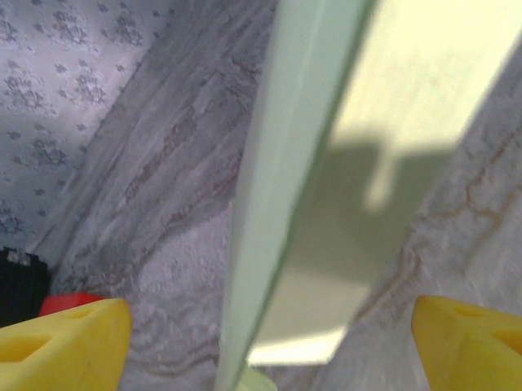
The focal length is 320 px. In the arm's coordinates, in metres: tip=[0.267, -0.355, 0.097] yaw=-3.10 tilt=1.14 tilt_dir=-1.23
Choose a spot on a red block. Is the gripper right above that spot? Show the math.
Red block: pixel (53, 305)
Going straight down, the gripper lands at: (362, 352)
Error right in the image ≈ -0.248 m
Error up in the image ≈ 0.052 m
Image right, in the arm's axes = (cos(yaw), sin(yaw)) = (cos(-3.10), sin(-3.10)) = (-0.999, -0.042)
Image up, in the arm's axes = (-sin(yaw), cos(yaw)) = (0.042, -0.999)
Move = error right · image right + error up · image up = -0.248 · (-0.999, -0.042) + 0.052 · (0.042, -0.999) = (0.250, -0.042) m
Goal = tip + move = (0.267, -0.355) + (0.250, -0.042) = (0.517, -0.397) m
Distance to move = √(0.250² + (-0.042)²) = 0.254 m
Lined up (within 0.02 m)? 0.254 ≥ 0.02, so no
